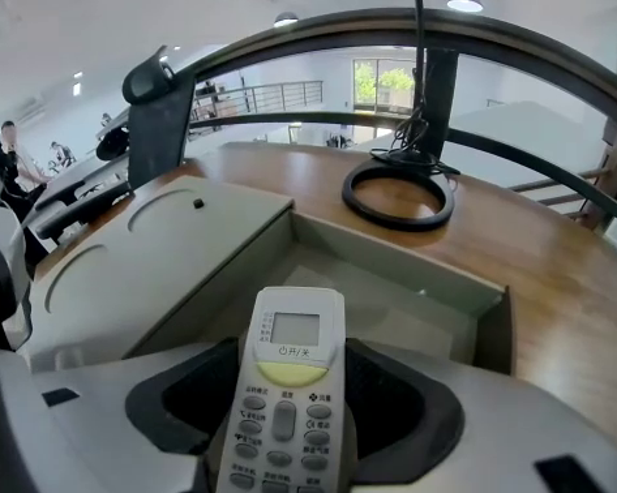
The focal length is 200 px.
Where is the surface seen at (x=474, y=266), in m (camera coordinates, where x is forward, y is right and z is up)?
(0.172, 0.170, -0.021)

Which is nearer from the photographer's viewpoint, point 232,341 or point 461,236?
point 232,341

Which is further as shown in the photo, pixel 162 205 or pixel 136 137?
pixel 136 137

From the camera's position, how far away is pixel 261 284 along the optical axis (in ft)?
0.531

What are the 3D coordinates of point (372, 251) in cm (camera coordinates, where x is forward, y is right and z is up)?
(15.4, 5.1, -0.4)

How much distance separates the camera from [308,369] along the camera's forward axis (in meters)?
0.080

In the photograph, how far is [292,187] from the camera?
28.5cm

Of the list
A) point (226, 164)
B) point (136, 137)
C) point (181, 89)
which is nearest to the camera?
point (226, 164)

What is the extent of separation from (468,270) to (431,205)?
0.104 m

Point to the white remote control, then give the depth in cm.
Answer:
(286, 408), 7.0 cm

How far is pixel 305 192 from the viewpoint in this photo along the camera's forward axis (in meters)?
0.272

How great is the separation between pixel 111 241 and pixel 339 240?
0.215 m

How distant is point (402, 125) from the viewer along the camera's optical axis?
30.1 cm

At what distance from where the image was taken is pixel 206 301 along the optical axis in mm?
117

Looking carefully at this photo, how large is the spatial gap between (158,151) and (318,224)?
0.723 meters

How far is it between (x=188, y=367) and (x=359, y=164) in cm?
32.0

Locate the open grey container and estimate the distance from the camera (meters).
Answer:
(393, 257), 0.147 meters

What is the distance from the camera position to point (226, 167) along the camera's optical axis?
14.27 inches

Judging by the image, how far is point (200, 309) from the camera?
0.113 m
